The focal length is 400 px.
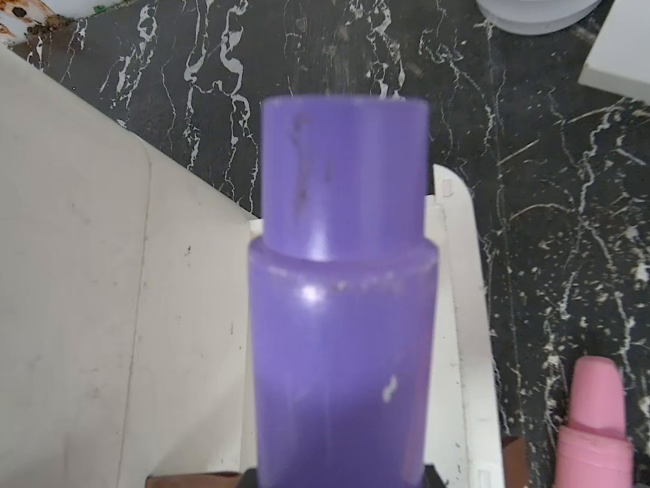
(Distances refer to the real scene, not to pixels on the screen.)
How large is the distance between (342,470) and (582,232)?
0.778 feet

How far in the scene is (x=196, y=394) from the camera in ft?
0.565

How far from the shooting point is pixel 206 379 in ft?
0.590

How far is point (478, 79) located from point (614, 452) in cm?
22.8

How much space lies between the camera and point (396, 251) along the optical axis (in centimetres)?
5.7

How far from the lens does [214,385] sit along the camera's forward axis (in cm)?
18.5

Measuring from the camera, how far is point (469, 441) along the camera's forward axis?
0.169m

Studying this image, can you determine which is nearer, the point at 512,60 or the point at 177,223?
the point at 177,223

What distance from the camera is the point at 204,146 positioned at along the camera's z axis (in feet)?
1.182

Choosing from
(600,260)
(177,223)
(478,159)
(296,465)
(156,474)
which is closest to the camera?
(296,465)

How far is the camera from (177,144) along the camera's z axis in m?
0.373

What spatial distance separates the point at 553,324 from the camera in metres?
0.231

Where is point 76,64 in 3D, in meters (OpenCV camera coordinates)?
(-0.267, -0.179, 0.452)

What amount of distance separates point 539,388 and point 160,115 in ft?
1.231

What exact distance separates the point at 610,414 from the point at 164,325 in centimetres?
21.5

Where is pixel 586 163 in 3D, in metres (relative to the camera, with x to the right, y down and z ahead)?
(0.164, -0.047, 0.245)

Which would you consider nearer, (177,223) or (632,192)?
(177,223)
